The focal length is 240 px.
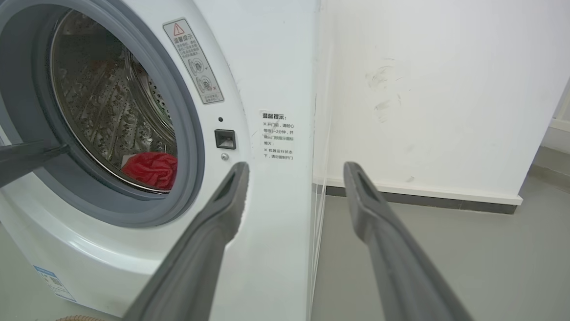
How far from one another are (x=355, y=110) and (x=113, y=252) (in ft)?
2.436

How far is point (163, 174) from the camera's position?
56.2cm

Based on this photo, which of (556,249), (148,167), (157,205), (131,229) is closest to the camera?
(157,205)

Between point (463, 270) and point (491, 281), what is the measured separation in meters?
0.067

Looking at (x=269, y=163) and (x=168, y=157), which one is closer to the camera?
(x=269, y=163)

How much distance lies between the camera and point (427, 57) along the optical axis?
682 millimetres

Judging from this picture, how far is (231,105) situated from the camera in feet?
0.818

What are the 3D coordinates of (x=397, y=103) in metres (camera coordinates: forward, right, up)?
(0.760, 0.365, 0.183)

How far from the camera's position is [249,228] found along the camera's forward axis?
29.7 cm

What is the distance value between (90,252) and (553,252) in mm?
1198

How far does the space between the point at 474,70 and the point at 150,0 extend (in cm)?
81.8

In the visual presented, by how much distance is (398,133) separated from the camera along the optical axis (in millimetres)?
798

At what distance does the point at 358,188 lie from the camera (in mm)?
93

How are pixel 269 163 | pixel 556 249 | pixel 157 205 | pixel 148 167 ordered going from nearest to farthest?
pixel 269 163 → pixel 157 205 → pixel 148 167 → pixel 556 249

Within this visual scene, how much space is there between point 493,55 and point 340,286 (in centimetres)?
76.8

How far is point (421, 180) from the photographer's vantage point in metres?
0.844

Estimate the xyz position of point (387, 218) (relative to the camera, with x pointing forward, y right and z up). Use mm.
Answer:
(78, 34, -19)

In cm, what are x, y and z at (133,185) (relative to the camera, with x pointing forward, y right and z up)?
(47.4, -29.8, -4.9)

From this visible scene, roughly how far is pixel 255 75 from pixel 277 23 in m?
0.045

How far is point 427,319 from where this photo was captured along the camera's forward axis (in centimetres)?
5.3

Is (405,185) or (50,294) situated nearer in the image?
(50,294)

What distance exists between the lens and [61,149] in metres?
0.414

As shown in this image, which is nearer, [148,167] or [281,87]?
[281,87]
